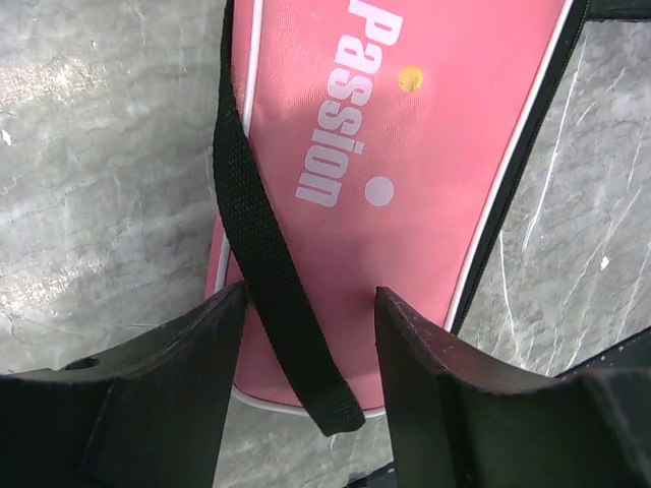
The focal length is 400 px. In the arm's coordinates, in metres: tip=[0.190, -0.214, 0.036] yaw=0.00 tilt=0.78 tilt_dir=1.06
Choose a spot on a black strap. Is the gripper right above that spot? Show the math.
Black strap: pixel (258, 246)
Going straight down, the gripper lands at: (308, 293)
Gap right in the image ≈ -0.018 m
Gap up in the image ≈ 0.019 m
Image right, in the arm's axes = (cos(yaw), sin(yaw)) = (cos(0.00), sin(0.00)) = (1.000, 0.000)
Image up, in the arm's axes = (-sin(yaw), cos(yaw)) = (0.000, 1.000)
Move = gap right · image right + gap up · image up = -0.018 · (1.000, 0.000) + 0.019 · (0.000, 1.000) = (-0.018, 0.019) m
Target = tip + move = (0.190, -0.214) + (-0.018, 0.019) = (0.172, -0.195) m
Distance to move = √((-0.018)² + 0.019²) = 0.026 m
Lined up (within 0.02 m)? 0.026 ≥ 0.02, so no
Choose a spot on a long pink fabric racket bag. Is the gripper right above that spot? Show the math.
Long pink fabric racket bag: pixel (378, 121)
Going straight down, the gripper lands at: (308, 293)
Gap right in the image ≈ 0.023 m
Gap up in the image ≈ 0.062 m
Image right, in the arm's axes = (cos(yaw), sin(yaw)) = (cos(0.00), sin(0.00)) = (1.000, 0.000)
Image up, in the arm's axes = (-sin(yaw), cos(yaw)) = (0.000, 1.000)
Move = gap right · image right + gap up · image up = 0.023 · (1.000, 0.000) + 0.062 · (0.000, 1.000) = (0.023, 0.062) m
Target = tip + move = (0.190, -0.214) + (0.023, 0.062) = (0.213, -0.152) m
Distance to move = √(0.023² + 0.062²) = 0.066 m
Lined up (within 0.02 m)? 0.066 ≥ 0.02, so no
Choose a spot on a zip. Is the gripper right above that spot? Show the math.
Zip: pixel (571, 35)
Going straight down, the gripper lands at: (308, 293)
Gap right in the image ≈ 0.109 m
Gap up in the image ≈ 0.099 m
Image right, in the arm's axes = (cos(yaw), sin(yaw)) = (cos(0.00), sin(0.00)) = (1.000, 0.000)
Image up, in the arm's axes = (-sin(yaw), cos(yaw)) = (0.000, 1.000)
Move = gap right · image right + gap up · image up = 0.109 · (1.000, 0.000) + 0.099 · (0.000, 1.000) = (0.109, 0.099) m
Target = tip + move = (0.190, -0.214) + (0.109, 0.099) = (0.299, -0.115) m
Distance to move = √(0.109² + 0.099²) = 0.147 m
Lined up (within 0.02 m)? 0.147 ≥ 0.02, so no
